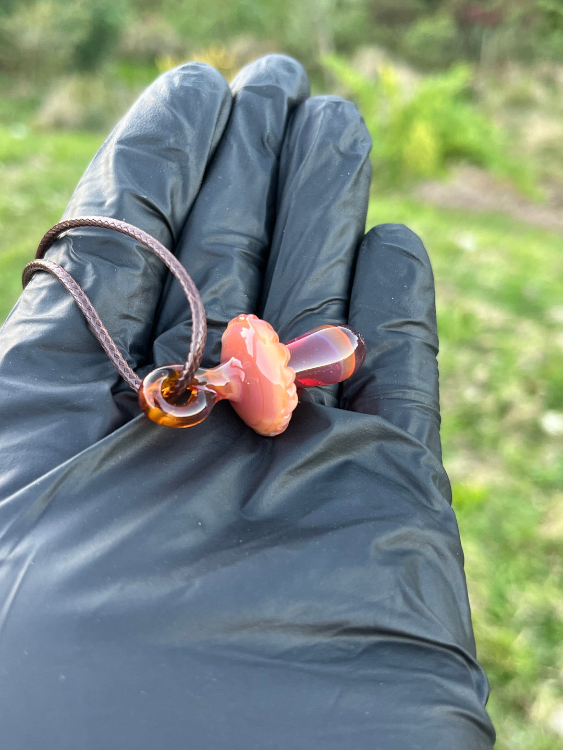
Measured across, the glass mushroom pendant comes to 1.0 in.
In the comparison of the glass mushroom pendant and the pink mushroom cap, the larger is the glass mushroom pendant.
